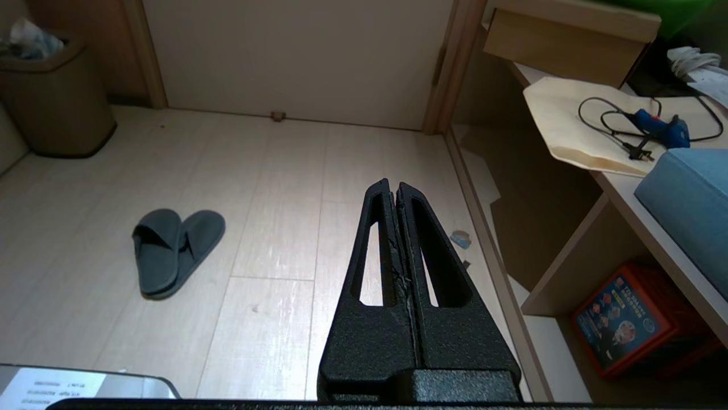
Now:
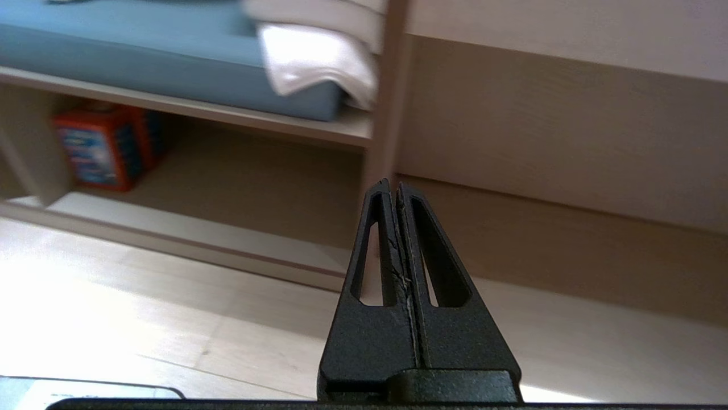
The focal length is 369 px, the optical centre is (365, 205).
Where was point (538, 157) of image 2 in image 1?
hidden
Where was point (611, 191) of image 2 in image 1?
hidden
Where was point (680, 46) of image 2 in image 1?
out of view
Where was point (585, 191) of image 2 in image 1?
hidden
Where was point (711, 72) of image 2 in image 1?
out of view
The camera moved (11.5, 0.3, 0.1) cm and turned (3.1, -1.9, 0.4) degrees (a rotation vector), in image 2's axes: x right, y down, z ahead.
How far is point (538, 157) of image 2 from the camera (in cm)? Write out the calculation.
Same point in image 1: hidden, so can't triangulate
Estimated depth ≈ 109.4 cm
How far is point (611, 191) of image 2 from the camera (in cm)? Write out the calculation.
Same point in image 1: hidden, so can't triangulate
Estimated depth ≈ 111.3 cm
